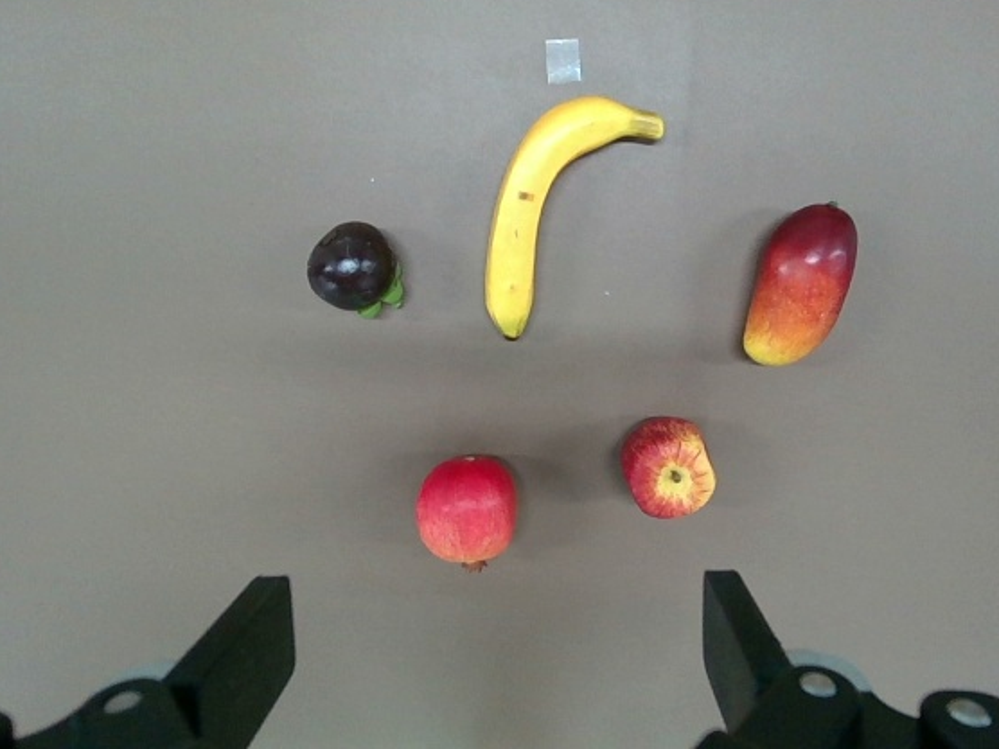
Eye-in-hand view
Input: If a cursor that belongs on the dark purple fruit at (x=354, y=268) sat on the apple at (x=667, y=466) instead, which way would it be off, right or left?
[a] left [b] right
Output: b
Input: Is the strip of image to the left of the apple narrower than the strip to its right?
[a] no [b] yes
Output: a
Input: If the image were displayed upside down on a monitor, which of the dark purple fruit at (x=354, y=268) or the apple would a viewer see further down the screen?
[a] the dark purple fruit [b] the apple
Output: a
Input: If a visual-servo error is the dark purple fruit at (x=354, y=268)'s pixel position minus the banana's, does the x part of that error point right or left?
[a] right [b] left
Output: b
